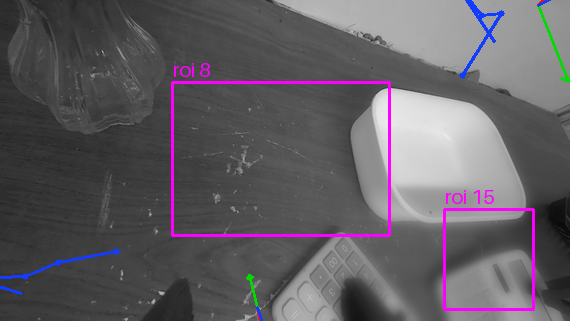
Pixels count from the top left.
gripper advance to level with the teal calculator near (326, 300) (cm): 9.6
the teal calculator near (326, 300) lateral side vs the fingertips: right
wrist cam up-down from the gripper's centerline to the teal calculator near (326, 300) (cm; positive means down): 14.9
